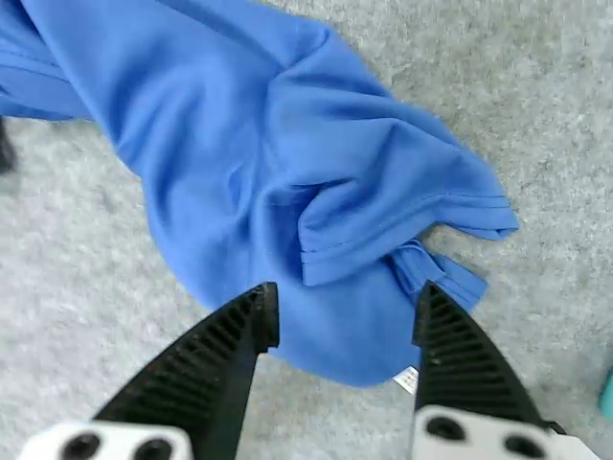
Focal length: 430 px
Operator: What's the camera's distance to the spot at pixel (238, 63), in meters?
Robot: 0.235 meters
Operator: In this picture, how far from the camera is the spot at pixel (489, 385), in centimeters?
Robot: 8.7 centimeters
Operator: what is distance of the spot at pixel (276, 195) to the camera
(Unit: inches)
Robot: 9.4 inches
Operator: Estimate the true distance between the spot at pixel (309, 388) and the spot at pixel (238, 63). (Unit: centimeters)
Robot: 20.1 centimeters
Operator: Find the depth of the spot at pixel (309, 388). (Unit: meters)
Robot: 0.281 meters
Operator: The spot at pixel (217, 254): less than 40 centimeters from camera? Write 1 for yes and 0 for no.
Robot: 1
